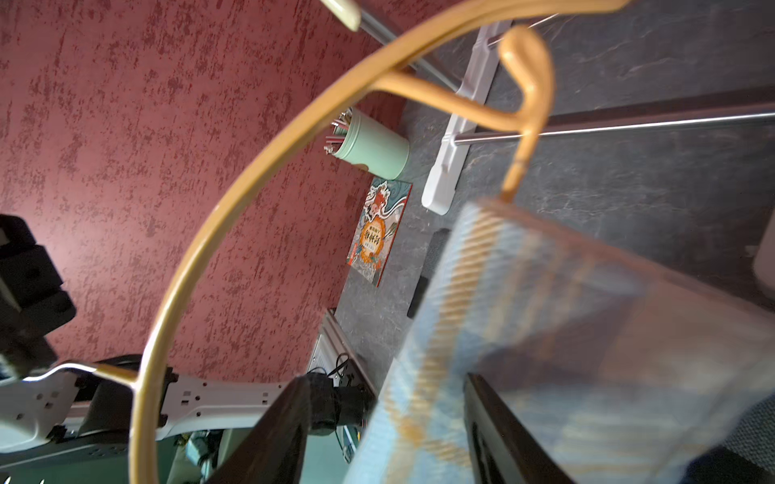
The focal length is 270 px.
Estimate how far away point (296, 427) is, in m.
0.083
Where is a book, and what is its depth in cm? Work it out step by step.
Pixel: (380, 214)
Edges: (361, 273), (392, 180)
Apparent size = sqrt((392 - 361)^2 + (273 - 180)^2) = 98 px
Real size: about 23.1 cm
Distance from the camera = focal length * real size / apparent size = 270 * 23.1 / 98 = 63.6 cm
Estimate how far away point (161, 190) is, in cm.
57.6
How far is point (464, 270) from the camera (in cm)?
9.7
